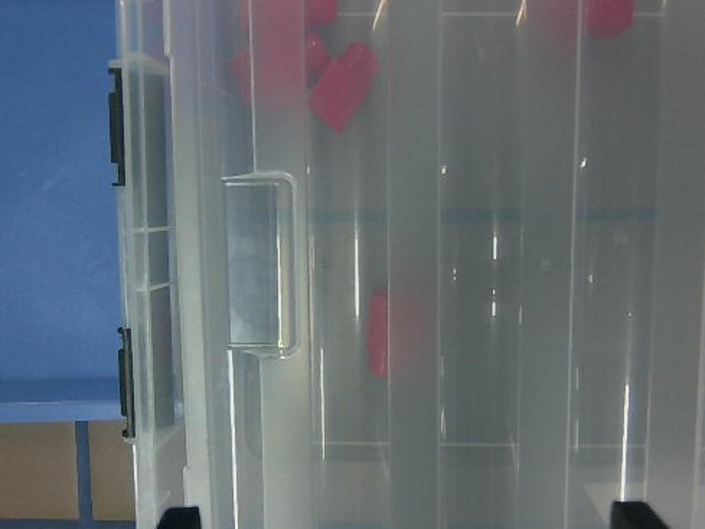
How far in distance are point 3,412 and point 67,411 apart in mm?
45

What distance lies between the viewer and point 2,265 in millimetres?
473

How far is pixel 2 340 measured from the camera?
1.571 feet

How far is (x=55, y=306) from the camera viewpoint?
0.47m

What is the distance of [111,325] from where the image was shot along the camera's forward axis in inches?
18.72

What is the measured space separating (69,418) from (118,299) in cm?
8.8

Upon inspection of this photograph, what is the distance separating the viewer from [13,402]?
0.46 meters

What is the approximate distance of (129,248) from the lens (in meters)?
0.28

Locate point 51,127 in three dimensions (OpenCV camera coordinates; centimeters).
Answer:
(-20.8, -9.5, 46.3)

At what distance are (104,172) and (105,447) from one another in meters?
0.20

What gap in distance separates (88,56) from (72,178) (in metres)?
0.08

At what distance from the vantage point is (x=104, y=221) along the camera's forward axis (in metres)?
0.47

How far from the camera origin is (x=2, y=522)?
49.7 cm

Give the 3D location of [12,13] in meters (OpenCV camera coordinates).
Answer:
(-0.231, -0.170, 0.456)

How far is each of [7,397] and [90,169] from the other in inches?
6.69

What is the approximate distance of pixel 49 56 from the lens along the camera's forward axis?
1.503ft

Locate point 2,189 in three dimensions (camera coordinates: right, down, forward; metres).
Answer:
(-0.245, -0.052, 0.468)
